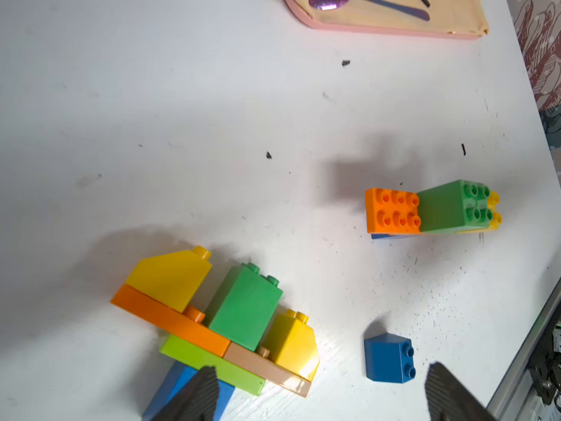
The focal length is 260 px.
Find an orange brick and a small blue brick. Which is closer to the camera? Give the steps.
Orange brick: pixel (130, 299), depth ≈ 13.2 cm
Small blue brick: pixel (388, 350), depth ≈ 22.6 cm
Compare the depths: 13.2 < 22.6
Closer to the camera: orange brick
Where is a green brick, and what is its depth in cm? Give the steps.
Position in the image: (189, 354)
Opposite edges: (164, 342), (261, 389)
Apparent size = √((261 − 164)² + (389 − 342)²) = 108 px
True size ≈ 6.2 cm
Distance from the camera = focal length × true size ÷ apparent size = 260 × 6.2 ÷ 108 = 14.9 cm
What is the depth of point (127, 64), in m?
0.171
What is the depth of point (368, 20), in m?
0.289
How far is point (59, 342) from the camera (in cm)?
13.9
